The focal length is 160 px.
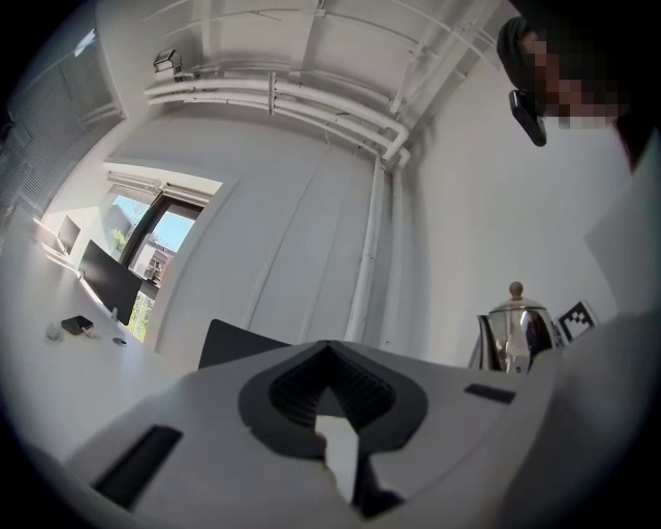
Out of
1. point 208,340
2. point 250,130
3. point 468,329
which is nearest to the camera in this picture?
point 208,340

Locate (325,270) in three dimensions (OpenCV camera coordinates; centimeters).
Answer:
(-1.9, 3.6, 90.8)

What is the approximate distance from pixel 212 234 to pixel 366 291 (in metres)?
0.948

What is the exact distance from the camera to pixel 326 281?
88.8cm

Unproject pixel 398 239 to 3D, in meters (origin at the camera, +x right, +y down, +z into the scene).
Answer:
(0.487, -0.176, 1.038)

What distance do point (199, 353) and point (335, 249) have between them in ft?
3.129

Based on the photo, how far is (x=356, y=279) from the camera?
0.945 meters

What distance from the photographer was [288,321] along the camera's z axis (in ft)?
2.501

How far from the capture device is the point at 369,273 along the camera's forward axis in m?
0.877

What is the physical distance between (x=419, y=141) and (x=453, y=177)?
1.074 meters

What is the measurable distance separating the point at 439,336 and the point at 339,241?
0.838 metres

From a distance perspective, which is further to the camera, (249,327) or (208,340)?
(249,327)

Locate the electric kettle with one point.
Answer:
(516,337)

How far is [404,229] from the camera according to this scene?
4.018 ft

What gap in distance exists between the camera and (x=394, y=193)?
4.178 feet

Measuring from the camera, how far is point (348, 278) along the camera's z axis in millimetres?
931

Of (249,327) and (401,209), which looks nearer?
(249,327)

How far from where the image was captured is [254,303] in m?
0.743
